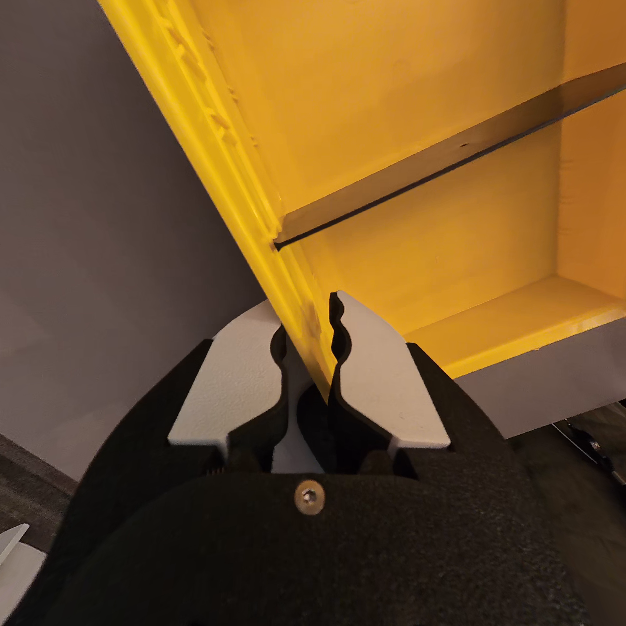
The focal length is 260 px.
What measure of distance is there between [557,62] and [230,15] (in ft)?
0.599

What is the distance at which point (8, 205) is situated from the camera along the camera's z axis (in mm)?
162

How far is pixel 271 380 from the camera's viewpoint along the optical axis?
78mm

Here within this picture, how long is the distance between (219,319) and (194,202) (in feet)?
0.284

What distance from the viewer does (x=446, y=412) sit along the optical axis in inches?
2.77

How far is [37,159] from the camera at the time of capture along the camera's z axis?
6.03 inches

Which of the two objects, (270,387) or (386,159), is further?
(386,159)

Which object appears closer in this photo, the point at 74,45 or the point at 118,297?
the point at 74,45

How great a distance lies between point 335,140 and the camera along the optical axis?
0.516 ft

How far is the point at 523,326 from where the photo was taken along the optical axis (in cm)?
19.3

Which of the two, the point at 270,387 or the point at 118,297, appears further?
the point at 118,297

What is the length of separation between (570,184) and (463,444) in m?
0.214

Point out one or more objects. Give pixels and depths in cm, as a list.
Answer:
- open yellow plastic box-shaped case (389, 101): 15.2 cm

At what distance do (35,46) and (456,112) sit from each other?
0.744ft

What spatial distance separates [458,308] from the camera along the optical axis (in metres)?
0.221

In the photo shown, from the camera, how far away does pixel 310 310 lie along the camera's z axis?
14.4 cm

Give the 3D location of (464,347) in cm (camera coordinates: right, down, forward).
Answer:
(11.6, 2.6, 20.0)

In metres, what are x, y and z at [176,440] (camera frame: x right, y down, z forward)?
(-0.032, 0.030, 0.062)
